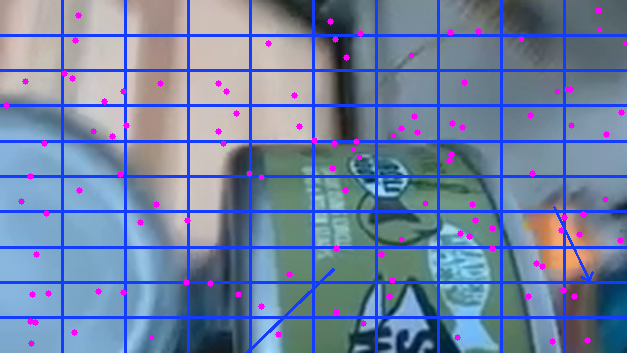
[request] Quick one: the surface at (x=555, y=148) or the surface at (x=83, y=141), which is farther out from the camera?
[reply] the surface at (x=555, y=148)
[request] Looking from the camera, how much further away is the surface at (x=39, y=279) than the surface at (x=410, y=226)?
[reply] The surface at (x=39, y=279) is farther by 102 millimeters.
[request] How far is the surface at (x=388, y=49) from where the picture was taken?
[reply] Somewhere near 2860 millimeters.
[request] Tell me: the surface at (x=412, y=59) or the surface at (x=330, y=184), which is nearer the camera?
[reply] The nearer one is the surface at (x=330, y=184).
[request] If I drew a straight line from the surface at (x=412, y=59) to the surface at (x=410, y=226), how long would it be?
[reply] They're about 2949 millimeters apart.
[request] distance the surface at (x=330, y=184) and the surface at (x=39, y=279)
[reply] That's roughly 123 millimeters.
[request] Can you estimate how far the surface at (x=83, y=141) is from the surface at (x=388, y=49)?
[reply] My estimate is 2700 millimeters.
